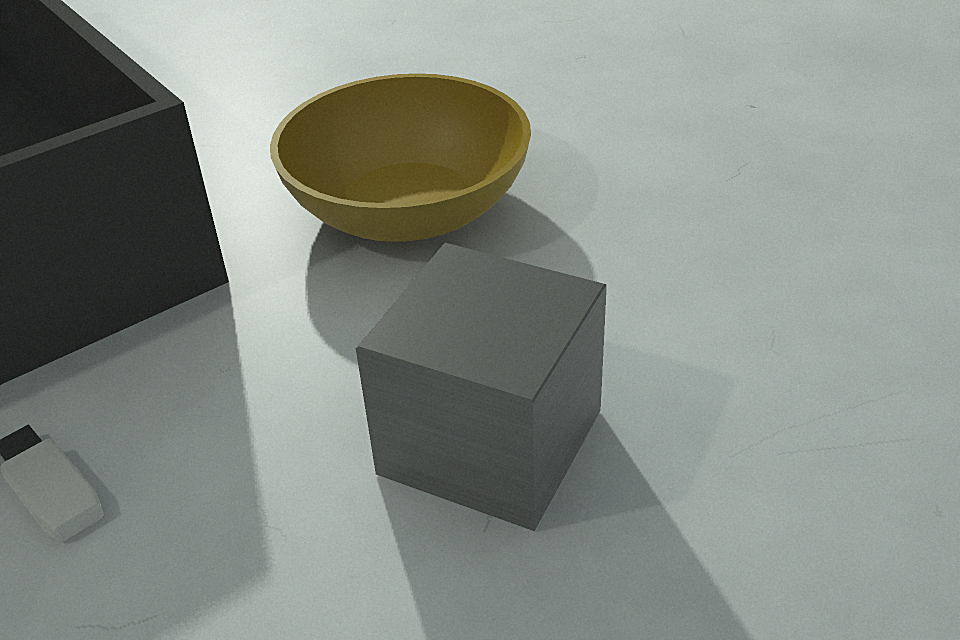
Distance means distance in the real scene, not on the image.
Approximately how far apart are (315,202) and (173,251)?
2.08 inches

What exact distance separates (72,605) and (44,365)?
0.105m

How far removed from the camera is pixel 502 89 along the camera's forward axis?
1.618 feet

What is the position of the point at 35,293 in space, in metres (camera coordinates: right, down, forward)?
(-0.146, -0.009, 0.340)

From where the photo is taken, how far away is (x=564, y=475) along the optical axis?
1.006 feet

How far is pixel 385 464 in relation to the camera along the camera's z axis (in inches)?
12.01

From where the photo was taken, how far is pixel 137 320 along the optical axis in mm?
370

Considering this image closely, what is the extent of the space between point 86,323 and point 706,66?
312mm

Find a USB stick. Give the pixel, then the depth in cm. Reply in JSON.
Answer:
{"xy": [48, 484], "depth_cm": 30.3}

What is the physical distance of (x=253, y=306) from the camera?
0.375 m

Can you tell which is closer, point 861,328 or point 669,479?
point 669,479

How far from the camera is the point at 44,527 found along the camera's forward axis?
0.968 feet

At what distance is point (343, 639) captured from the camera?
26.9cm

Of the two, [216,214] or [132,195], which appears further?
[216,214]

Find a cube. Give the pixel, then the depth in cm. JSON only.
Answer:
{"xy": [485, 381], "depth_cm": 26.5}

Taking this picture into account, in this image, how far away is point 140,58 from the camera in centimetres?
53.5

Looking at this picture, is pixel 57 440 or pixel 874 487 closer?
pixel 874 487

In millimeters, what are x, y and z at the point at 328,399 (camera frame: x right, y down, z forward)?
(-49, 26, 337)

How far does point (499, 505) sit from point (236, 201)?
0.201m
